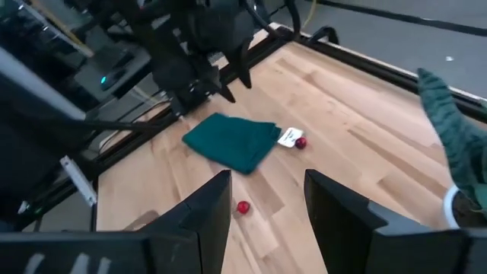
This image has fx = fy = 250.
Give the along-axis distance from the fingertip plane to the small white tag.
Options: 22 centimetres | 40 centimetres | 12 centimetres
40 centimetres
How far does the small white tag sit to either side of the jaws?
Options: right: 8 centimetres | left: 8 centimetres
right: 8 centimetres
